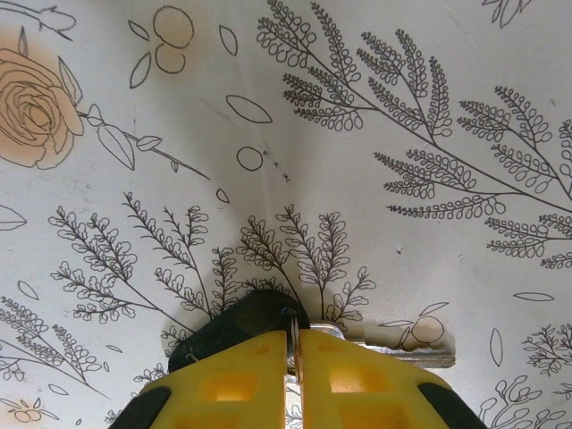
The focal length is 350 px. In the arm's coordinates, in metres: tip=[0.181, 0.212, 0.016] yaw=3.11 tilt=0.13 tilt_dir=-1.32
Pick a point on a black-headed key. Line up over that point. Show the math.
Black-headed key: pixel (251, 316)
Going straight down, the gripper lands at: (293, 330)
Offset right in the picture ≈ -0.011 m
Offset up in the picture ≈ 0.006 m
Picture right, in the arm's axes = (cos(yaw), sin(yaw)) = (cos(3.11), sin(3.11)) = (-1.000, 0.032)
Picture up, in the arm's axes = (-sin(yaw), cos(yaw)) = (-0.032, -1.000)
Move = offset right · picture right + offset up · picture up = -0.011 · (-1.000, 0.032) + 0.006 · (-0.032, -1.000) = (0.011, -0.006) m
Goal = tip + move = (0.181, 0.212) + (0.011, -0.006) = (0.192, 0.206) m
Distance to move = √(0.011² + (-0.006)²) = 0.013 m
Lined up before moving (within 0.02 m)? 0.013 < 0.02, so yes
